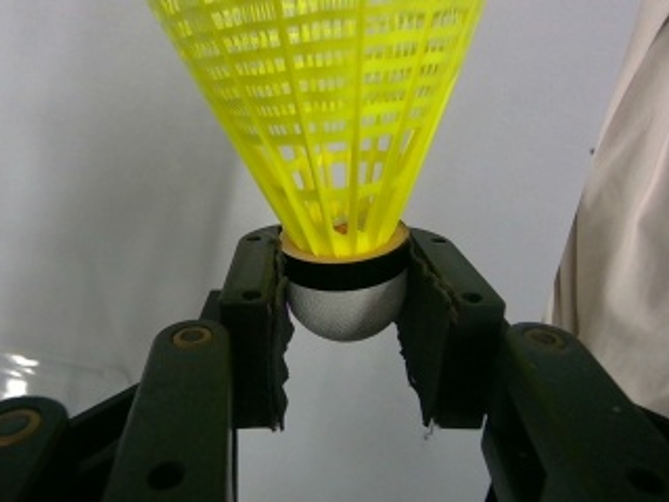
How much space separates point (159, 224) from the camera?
0.632ft

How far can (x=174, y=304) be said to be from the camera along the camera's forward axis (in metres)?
0.198

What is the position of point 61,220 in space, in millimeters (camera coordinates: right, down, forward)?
(-117, -13, 185)

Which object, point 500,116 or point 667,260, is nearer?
point 500,116

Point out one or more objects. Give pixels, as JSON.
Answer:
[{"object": "yellow shuttlecock", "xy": [327, 134]}]

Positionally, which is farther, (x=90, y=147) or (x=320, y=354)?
(x=320, y=354)

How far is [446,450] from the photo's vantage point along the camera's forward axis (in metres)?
0.234

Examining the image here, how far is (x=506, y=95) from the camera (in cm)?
21.2

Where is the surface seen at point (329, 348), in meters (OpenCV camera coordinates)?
(-0.003, 0.046, 0.214)

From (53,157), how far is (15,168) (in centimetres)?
1.6

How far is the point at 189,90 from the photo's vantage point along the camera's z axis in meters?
0.187

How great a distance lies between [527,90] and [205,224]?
15.8 centimetres

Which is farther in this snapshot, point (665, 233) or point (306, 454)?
point (665, 233)

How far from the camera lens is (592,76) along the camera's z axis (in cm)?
21.6

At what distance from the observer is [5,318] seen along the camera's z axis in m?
0.186

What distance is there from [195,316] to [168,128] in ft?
0.273

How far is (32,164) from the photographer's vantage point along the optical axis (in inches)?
7.07

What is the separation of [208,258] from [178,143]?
0.051m
